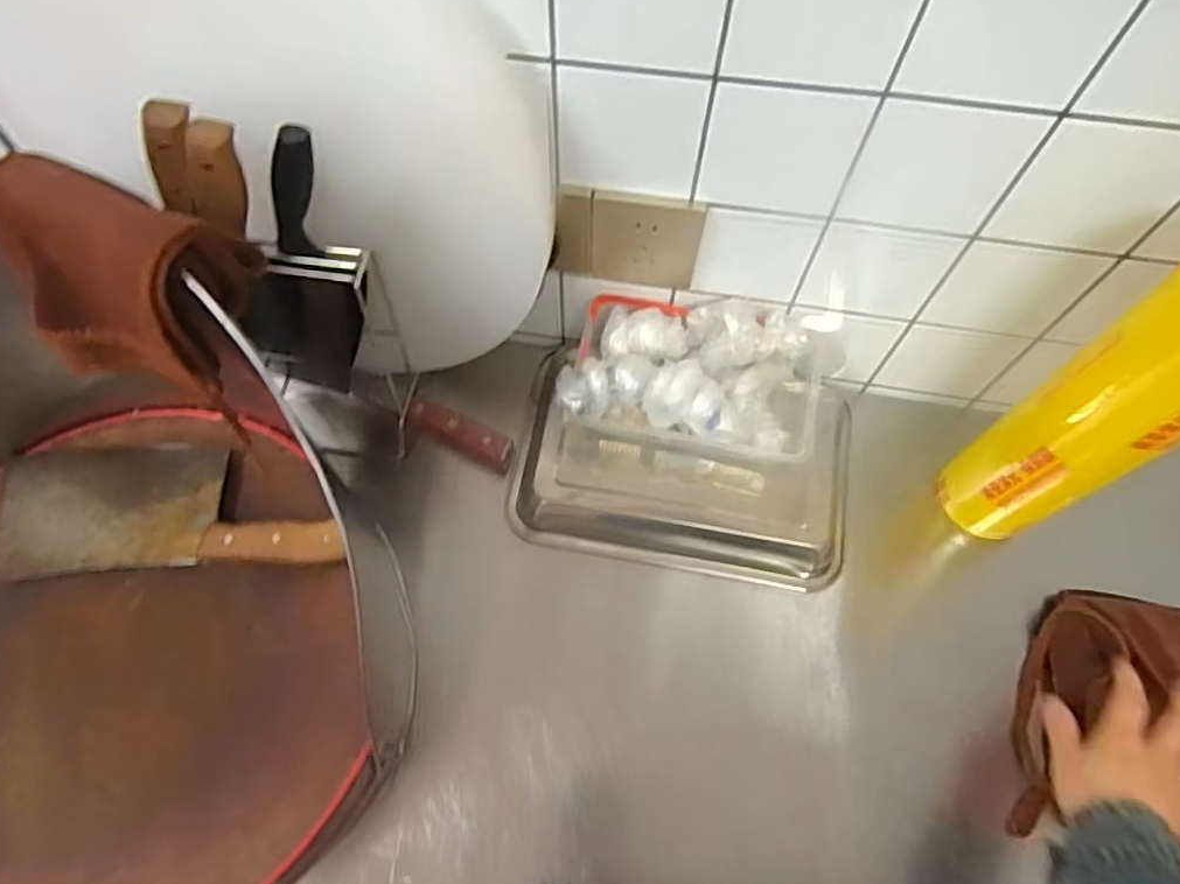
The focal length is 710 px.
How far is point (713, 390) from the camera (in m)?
0.562
